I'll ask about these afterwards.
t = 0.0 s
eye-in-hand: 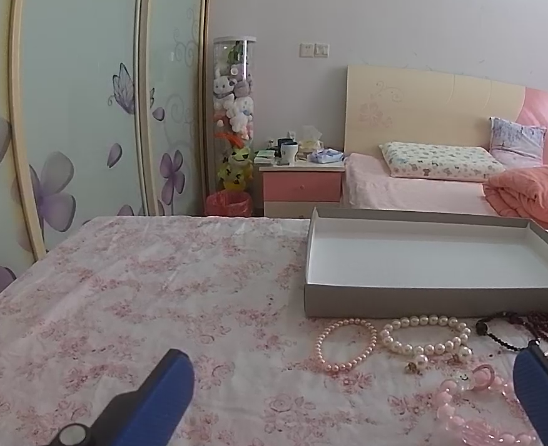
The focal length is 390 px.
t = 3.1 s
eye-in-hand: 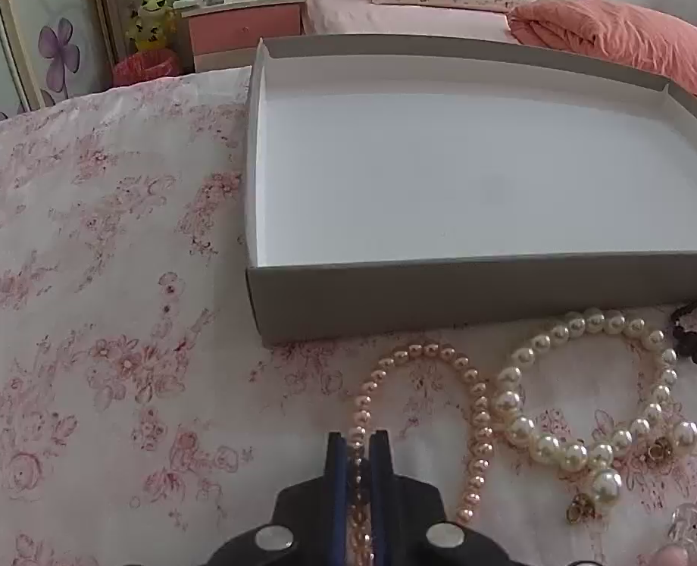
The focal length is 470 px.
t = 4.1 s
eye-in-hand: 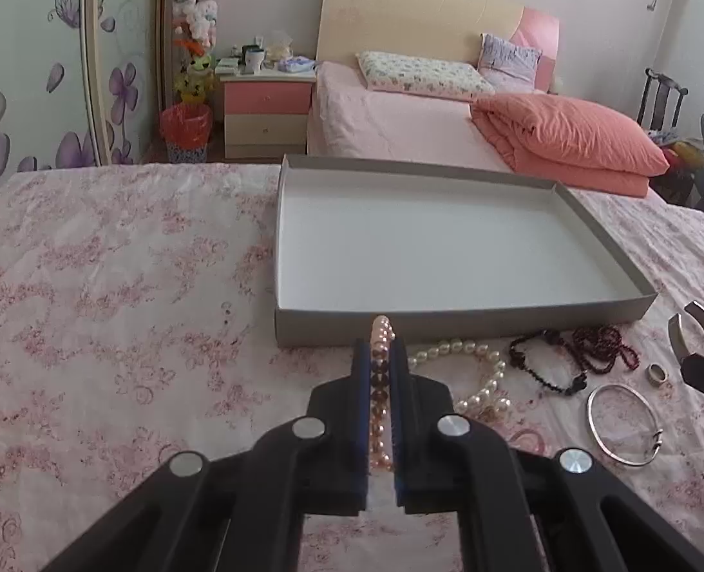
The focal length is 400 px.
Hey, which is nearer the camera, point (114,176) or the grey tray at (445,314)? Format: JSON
{"value": "grey tray at (445,314)"}
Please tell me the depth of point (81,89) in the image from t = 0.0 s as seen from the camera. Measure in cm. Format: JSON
{"value_cm": 107.9}
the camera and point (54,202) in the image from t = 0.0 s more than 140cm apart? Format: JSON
{"value": false}
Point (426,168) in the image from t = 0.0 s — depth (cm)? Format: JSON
{"value_cm": 180.4}
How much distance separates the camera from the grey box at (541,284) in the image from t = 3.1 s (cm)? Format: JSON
{"value_cm": 13.9}
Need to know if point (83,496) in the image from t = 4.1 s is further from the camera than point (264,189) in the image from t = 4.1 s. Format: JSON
{"value": false}
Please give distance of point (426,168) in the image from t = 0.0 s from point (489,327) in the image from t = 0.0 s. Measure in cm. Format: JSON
{"value_cm": 164.6}
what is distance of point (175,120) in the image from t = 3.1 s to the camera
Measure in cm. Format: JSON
{"value_cm": 25.3}
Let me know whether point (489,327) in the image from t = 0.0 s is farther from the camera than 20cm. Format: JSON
{"value": true}
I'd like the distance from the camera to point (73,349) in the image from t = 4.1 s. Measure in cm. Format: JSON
{"value_cm": 21.5}
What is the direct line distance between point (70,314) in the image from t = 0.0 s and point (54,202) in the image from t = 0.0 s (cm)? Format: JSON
{"value_cm": 79.3}
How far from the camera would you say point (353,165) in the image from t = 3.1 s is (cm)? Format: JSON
{"value_cm": 21.5}
